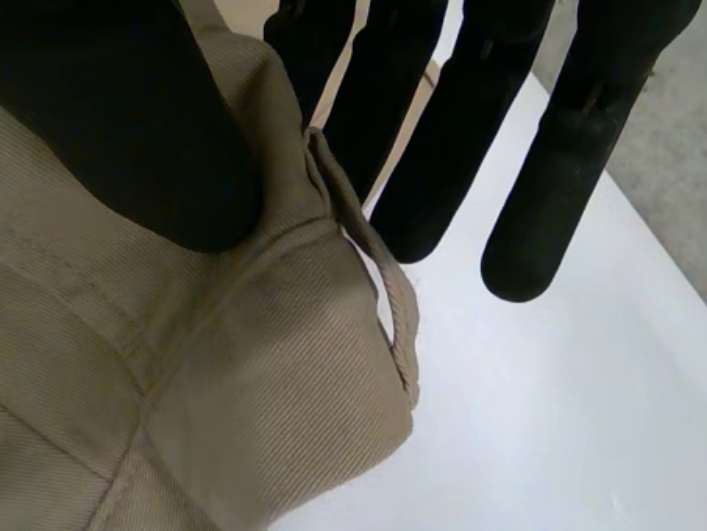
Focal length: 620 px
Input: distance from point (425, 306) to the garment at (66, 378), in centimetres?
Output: 16.2 centimetres
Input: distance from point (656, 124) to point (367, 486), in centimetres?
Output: 50.2 centimetres
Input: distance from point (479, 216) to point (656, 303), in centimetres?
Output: 21.8 centimetres
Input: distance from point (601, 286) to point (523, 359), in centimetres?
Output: 15.1 centimetres
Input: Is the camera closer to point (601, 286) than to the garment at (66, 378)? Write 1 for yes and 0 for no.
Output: 0
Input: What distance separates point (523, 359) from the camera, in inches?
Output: 11.6 inches
